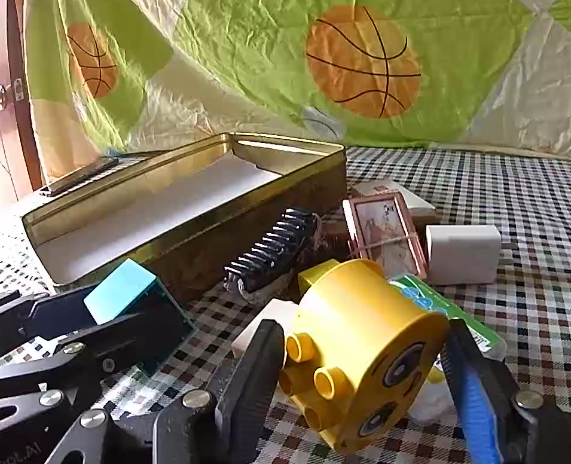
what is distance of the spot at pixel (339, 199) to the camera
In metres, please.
0.352
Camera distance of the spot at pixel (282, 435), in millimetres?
143
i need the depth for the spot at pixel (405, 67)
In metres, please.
0.421
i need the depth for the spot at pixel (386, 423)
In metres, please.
0.110
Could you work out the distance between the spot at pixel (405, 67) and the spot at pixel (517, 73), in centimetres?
14.9
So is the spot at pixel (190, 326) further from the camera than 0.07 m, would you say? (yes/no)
Yes
